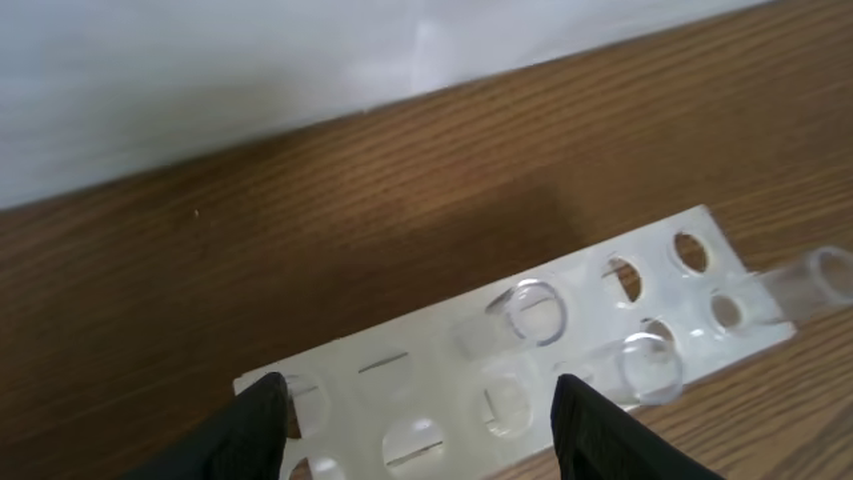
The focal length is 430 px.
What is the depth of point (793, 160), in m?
0.288
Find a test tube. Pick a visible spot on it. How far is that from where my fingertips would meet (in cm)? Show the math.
Where the fingertips would meet: pixel (419, 400), depth ≈ 9.7 cm
Test tube: pixel (632, 368), depth ≈ 14.3 cm
Forward = object depth - fingertip depth = 14.3 - 9.7 = 4.6 cm
Right of the fingertips ≈ 7.1 cm
Down from the fingertips ≈ 0.7 cm
Distance = √(forward² + right² + down²) = √(4.6² + 7.1² + 0.7²) = 8.5 cm
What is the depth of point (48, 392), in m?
0.210
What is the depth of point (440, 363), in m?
0.137
